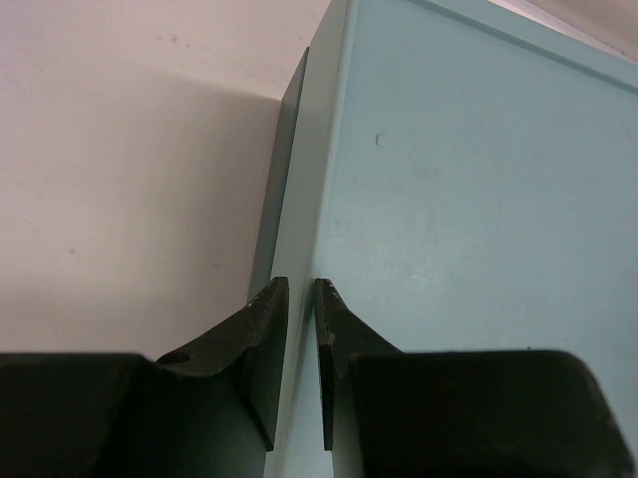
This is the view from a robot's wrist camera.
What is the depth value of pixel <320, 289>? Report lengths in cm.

13.1 centimeters.

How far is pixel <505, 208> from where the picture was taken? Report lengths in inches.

7.2 inches.

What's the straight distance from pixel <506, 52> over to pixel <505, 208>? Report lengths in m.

0.076 meters.

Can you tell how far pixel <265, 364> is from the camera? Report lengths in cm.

9.3 centimeters.

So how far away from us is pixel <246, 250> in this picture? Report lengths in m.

0.307 meters.

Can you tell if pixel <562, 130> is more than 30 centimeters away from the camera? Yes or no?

No.

